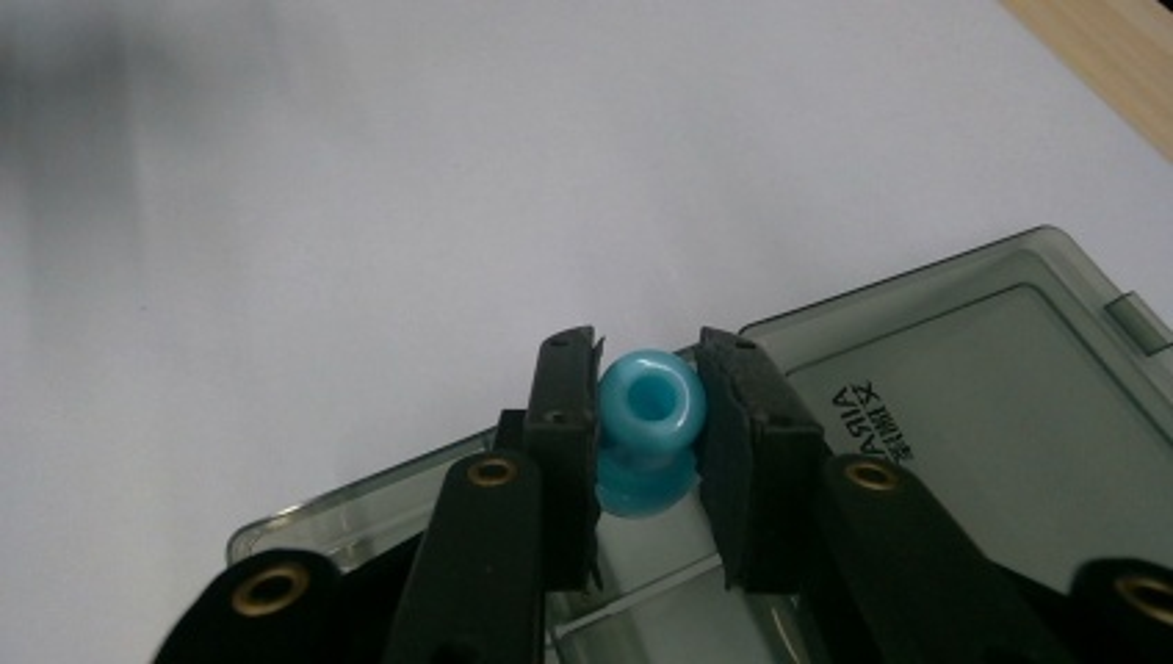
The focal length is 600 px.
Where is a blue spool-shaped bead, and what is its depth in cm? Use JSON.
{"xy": [654, 408], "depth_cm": 9.5}
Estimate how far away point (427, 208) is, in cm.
23.0
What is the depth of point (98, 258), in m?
0.225
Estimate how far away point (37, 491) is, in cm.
18.8
